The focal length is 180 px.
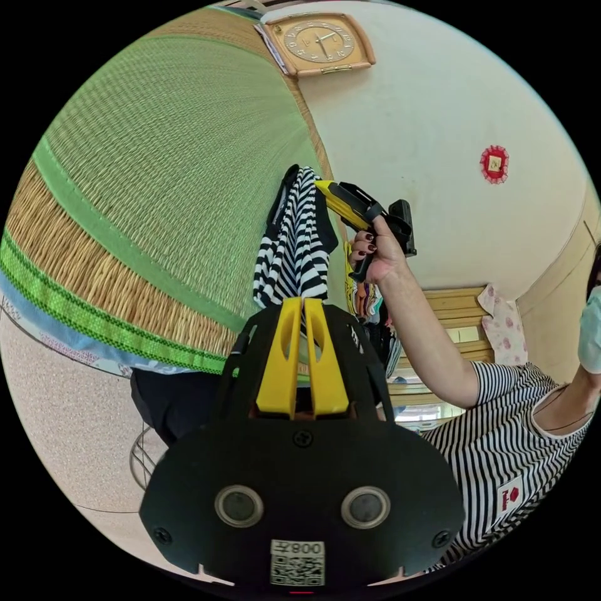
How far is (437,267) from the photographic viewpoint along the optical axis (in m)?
1.511

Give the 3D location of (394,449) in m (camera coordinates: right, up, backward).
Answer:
(0.030, -0.047, -0.041)

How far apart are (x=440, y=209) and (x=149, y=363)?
5.223ft

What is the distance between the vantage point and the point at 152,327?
9.7 cm

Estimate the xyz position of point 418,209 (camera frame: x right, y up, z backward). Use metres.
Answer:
(0.843, 0.698, -0.996)

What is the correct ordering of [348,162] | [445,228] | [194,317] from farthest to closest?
[445,228] > [348,162] > [194,317]

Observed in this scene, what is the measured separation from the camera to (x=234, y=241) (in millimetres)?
186

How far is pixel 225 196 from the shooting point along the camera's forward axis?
0.559 feet

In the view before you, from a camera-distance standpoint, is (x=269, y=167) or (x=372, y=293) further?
(x=372, y=293)

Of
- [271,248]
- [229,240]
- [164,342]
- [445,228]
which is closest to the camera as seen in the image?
[164,342]

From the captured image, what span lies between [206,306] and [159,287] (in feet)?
0.158

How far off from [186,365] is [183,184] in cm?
15.9

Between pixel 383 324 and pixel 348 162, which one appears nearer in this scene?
pixel 348 162

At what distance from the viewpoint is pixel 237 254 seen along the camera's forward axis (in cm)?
19.0

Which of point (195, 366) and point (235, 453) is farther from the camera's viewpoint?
point (195, 366)

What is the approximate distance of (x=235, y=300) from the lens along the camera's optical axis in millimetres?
183

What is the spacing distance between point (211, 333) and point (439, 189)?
1.438m

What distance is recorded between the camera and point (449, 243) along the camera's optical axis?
1191 millimetres

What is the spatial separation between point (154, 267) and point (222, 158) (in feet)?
0.542

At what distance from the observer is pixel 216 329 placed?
156mm

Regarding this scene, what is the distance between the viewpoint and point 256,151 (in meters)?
0.226

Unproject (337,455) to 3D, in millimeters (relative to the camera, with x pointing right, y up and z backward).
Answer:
(11, -46, -42)

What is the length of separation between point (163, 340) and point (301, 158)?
0.597 meters
